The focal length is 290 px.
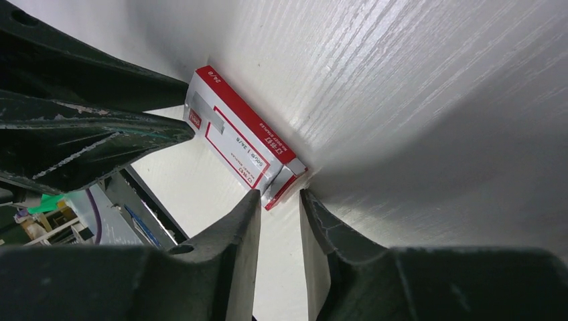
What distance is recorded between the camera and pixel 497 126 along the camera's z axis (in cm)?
8.4

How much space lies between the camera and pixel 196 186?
0.232 meters

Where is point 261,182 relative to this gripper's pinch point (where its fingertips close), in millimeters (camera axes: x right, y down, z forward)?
(-9, -6, 1)

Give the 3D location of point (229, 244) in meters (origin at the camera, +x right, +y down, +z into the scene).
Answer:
(-0.014, 0.022, 0.078)

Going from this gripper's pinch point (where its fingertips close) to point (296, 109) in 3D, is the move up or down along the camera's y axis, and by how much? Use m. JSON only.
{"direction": "up", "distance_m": 0.040}

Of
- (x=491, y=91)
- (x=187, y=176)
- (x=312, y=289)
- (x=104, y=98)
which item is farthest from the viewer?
(x=187, y=176)

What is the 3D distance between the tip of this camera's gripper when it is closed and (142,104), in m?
0.100

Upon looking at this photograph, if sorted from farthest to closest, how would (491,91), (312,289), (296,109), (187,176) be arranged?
(187,176) > (296,109) > (312,289) > (491,91)

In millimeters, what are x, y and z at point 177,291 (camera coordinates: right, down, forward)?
(-16, 20, 45)

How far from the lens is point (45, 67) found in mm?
140

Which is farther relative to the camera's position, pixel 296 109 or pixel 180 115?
pixel 180 115

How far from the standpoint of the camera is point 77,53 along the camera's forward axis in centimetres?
13.9

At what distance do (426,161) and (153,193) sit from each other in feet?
1.026

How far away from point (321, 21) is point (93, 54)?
11.5cm

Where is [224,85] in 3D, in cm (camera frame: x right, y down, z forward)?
(-3.0, -3.9, 14.8)

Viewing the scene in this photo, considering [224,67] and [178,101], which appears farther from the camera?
[178,101]

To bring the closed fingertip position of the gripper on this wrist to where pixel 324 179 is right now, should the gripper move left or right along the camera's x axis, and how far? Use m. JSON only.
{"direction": "right", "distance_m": 0.022}

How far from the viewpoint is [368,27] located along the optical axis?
3.72 inches

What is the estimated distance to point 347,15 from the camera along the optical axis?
97 millimetres

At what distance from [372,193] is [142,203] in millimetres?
305

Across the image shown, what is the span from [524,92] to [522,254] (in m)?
0.064

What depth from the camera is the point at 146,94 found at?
0.166 meters

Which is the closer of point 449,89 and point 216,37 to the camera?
point 449,89

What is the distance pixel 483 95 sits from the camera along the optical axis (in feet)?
0.272

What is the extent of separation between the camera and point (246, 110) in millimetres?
145

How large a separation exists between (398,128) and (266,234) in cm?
12.3

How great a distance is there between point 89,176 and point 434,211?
17.5 centimetres
